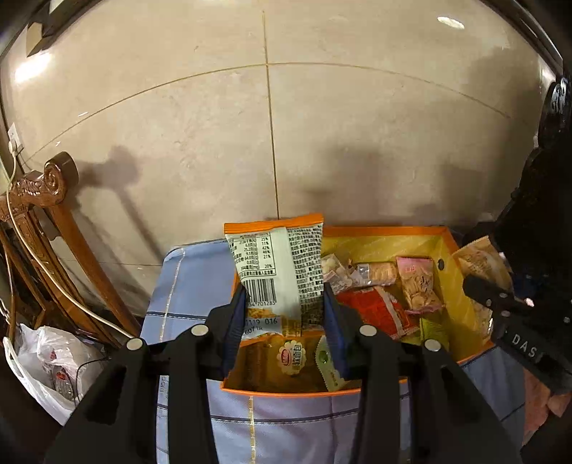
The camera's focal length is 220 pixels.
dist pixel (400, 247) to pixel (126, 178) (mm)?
Around 475 millimeters.
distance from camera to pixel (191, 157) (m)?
Roughly 0.296 meters.
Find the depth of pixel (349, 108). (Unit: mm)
Approximately 245 millimeters.
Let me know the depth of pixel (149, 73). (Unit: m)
Around 0.200 meters.
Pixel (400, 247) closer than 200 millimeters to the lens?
No.
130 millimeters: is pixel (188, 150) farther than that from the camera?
Yes.
